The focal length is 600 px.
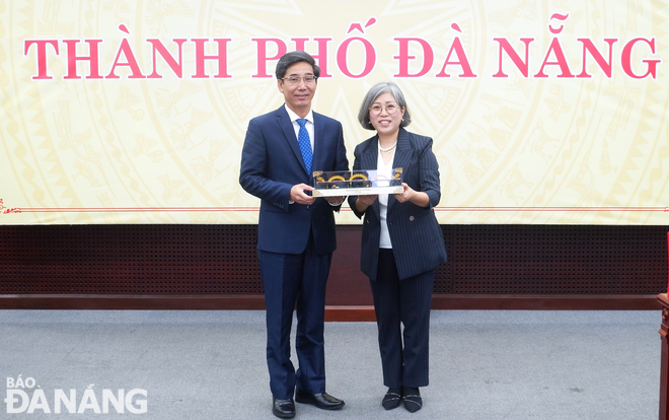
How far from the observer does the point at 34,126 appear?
385cm

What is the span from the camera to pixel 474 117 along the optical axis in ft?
12.4

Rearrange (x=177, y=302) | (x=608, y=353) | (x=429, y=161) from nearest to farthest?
(x=429, y=161), (x=608, y=353), (x=177, y=302)

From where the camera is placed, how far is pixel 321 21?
3.74 meters

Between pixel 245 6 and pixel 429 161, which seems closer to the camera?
pixel 429 161

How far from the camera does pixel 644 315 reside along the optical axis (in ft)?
13.2

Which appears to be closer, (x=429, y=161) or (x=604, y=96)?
(x=429, y=161)

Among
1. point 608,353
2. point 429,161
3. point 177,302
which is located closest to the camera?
point 429,161

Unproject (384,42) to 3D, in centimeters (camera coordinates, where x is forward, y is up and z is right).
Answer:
(375, 105, 32)

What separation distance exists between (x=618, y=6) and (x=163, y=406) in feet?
11.5

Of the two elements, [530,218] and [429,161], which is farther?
[530,218]

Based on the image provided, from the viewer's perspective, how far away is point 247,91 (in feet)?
12.5

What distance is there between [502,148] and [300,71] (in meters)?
1.84

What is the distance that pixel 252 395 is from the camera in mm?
2842

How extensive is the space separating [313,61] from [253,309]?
219 centimetres

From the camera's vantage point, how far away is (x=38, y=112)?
12.6 ft

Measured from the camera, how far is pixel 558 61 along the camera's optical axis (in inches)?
148

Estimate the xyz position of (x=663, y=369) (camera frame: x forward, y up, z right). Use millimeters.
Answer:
(1947, -521, 1073)

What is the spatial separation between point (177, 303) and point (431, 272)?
7.20 ft

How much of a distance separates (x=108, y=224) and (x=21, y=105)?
935 millimetres

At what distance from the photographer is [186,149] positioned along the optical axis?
3.85 meters

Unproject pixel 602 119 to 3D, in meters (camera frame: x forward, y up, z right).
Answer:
(3.79, 0.58, 1.70)

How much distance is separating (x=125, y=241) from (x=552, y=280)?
3.01 meters
